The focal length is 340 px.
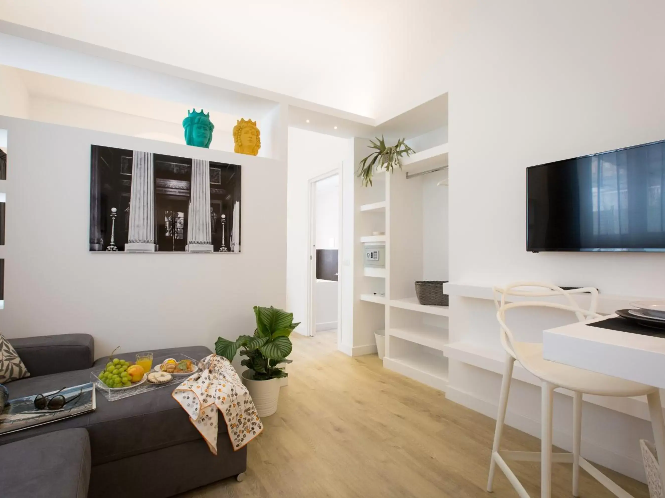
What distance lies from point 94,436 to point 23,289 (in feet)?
4.41

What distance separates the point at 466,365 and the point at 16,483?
2624 mm

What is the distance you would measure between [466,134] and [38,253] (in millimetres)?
3188

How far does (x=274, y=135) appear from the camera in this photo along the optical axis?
310 cm

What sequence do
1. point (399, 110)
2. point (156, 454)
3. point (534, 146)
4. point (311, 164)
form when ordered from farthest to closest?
point (311, 164)
point (399, 110)
point (534, 146)
point (156, 454)

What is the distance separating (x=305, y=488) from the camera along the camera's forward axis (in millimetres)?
1679

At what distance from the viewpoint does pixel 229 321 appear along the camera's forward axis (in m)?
2.82

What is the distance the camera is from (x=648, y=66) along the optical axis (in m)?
1.85

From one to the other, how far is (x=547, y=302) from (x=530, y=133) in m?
1.28

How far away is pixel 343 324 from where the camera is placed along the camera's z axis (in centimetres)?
409

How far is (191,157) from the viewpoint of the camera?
268 cm

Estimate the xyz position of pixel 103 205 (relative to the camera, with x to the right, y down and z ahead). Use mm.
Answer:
(-1627, -308, 2325)

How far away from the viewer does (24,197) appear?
2111 mm

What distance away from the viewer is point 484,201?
2615mm

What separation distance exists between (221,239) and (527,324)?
2347mm

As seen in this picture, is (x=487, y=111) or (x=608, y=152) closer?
(x=608, y=152)

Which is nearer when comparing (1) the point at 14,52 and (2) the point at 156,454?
(2) the point at 156,454

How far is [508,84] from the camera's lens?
2.46 metres

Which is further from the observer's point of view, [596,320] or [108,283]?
[108,283]

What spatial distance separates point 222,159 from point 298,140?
2534 mm

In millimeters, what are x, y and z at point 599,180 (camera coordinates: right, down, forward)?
(1466, -379, 1950)

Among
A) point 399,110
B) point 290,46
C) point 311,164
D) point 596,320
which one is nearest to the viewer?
point 596,320

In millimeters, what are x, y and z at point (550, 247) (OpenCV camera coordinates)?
(1328, -11, 2152)
